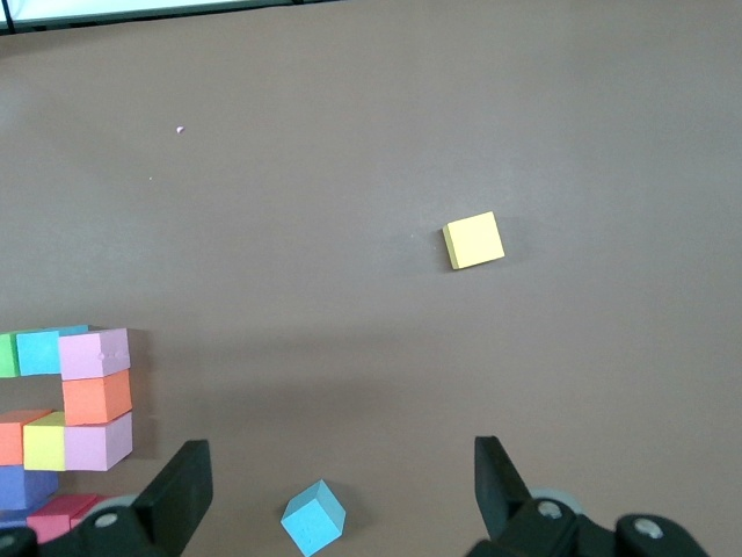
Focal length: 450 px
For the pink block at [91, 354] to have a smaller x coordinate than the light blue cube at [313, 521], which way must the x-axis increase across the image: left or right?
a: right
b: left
a: right
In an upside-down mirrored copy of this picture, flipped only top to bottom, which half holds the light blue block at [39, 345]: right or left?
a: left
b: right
a: left
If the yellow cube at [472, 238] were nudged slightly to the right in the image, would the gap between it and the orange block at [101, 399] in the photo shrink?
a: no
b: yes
a: no
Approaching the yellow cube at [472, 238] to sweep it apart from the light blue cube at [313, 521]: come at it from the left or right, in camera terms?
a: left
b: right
a: left
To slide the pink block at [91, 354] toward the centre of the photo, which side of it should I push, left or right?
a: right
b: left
b: left
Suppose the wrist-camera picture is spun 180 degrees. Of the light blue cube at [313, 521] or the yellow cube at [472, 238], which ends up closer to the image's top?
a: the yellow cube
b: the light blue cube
b: the light blue cube
